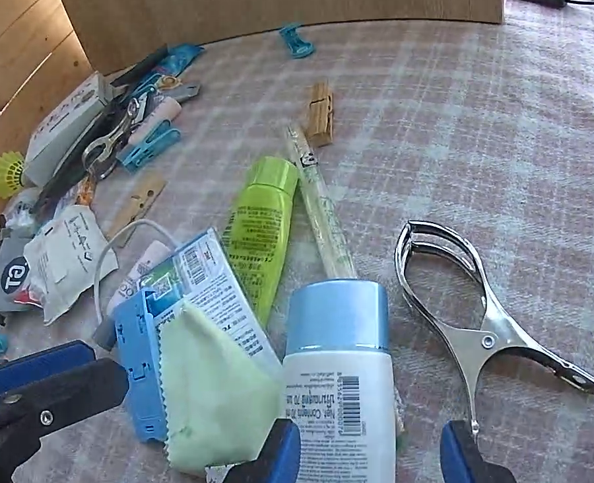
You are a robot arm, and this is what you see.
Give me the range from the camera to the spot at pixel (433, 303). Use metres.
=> approx. 0.175m
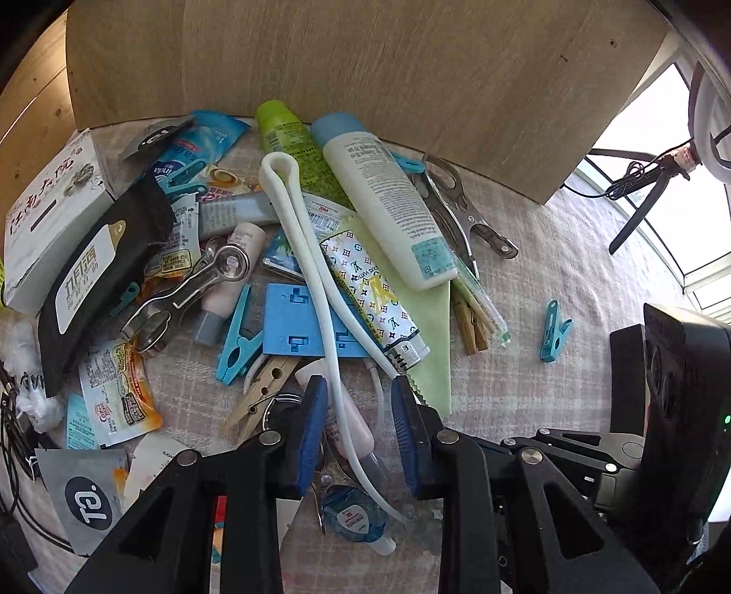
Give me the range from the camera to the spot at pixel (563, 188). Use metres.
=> approx. 0.285m
